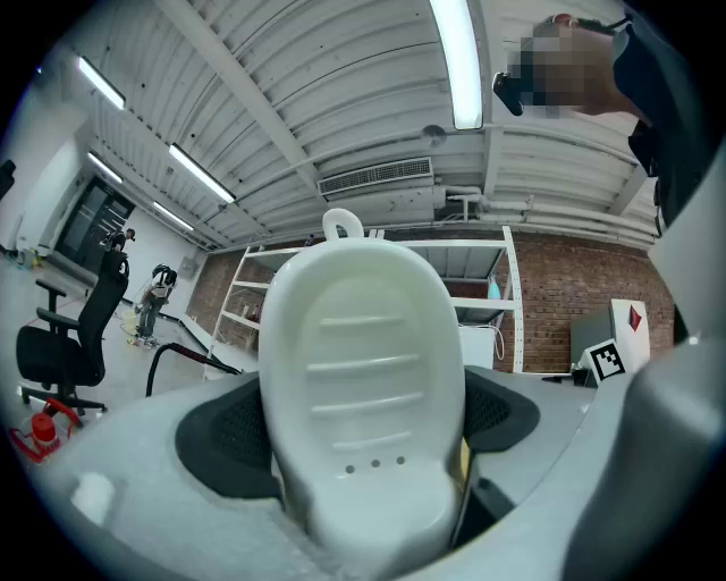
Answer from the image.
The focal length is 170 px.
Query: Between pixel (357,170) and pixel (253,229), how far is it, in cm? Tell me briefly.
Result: The distance from pixel (253,229) to pixel (357,170) is 259.4 centimetres.
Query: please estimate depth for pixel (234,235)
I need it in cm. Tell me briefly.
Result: Seen from the camera, pixel (234,235) lies at a depth of 352.9 centimetres.
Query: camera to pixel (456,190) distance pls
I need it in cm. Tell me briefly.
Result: The camera is separated from pixel (456,190) by 147.6 centimetres.
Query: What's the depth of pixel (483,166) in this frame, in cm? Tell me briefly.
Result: In camera coordinates, pixel (483,166) has a depth of 126.4 centimetres.
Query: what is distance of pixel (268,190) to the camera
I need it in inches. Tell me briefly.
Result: Pixel (268,190) is at a depth of 83.5 inches.
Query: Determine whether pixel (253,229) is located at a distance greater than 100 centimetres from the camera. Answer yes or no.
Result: yes
